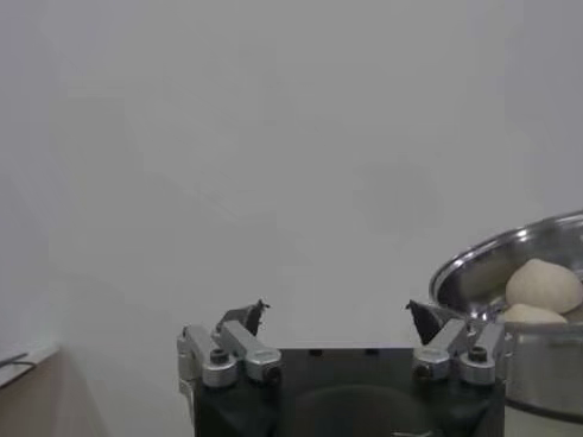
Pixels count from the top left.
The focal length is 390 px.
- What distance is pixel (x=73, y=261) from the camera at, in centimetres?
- About 70.4 cm.
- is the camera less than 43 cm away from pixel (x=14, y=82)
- Nope
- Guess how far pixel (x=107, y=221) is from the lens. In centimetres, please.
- Pixel (x=107, y=221) sits about 69.3 cm away.
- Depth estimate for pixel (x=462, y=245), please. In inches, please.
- Roughly 25.9 in from the viewpoint.
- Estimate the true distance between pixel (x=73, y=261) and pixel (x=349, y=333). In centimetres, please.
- The distance is about 50.3 cm.
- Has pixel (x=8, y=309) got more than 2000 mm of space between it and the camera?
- Nope
